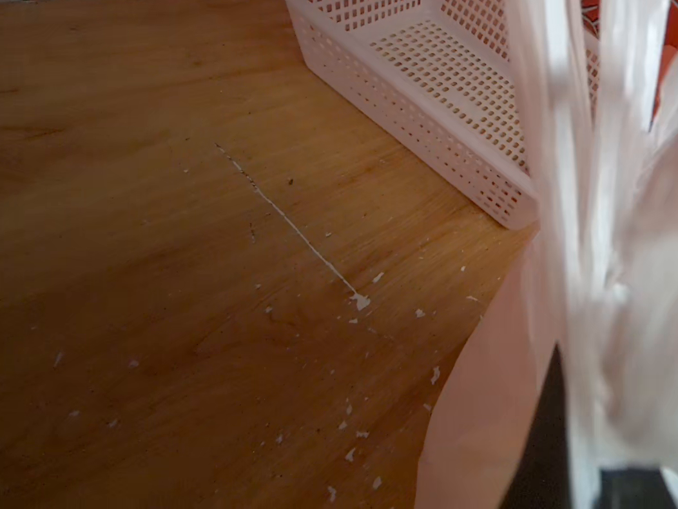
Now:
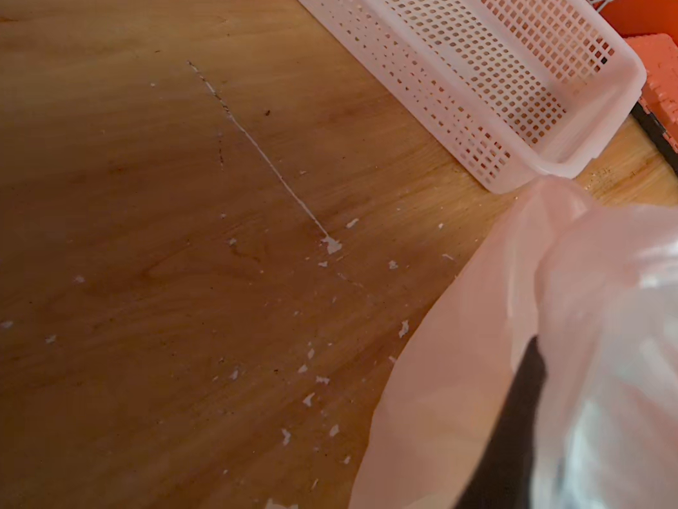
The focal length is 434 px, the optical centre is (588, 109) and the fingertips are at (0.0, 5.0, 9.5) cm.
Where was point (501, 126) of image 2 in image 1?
[507, 165]
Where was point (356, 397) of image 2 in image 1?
[395, 448]
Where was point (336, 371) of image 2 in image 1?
[374, 424]
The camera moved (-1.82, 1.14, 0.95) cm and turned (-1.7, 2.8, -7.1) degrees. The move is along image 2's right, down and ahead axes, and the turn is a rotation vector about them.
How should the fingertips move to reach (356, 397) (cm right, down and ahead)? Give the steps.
In image 1: (395, 448)
Lens distortion: small, but non-square pixels can throw off triangulation
Depth ≈ 26.8 cm
Right of the camera ≈ -14.4 cm
Down from the camera ≈ 16.7 cm
Offset = (right, down, depth) - fingertips = (-14.4, 16.7, 26.8) - (0.0, 5.0, 9.5) = (-14.4, 11.7, 17.3) cm
Between the fingers? no
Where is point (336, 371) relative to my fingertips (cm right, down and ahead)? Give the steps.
In image 1: (374, 424)
Lens distortion: small, but non-square pixels can throw off triangulation
Depth ≈ 27.1 cm
Right of the camera ≈ -15.8 cm
Down from the camera ≈ 15.4 cm
Offset = (right, down, depth) - fingertips = (-15.8, 15.4, 27.1) - (0.0, 5.0, 9.5) = (-15.8, 10.4, 17.6) cm
Between the fingers? no
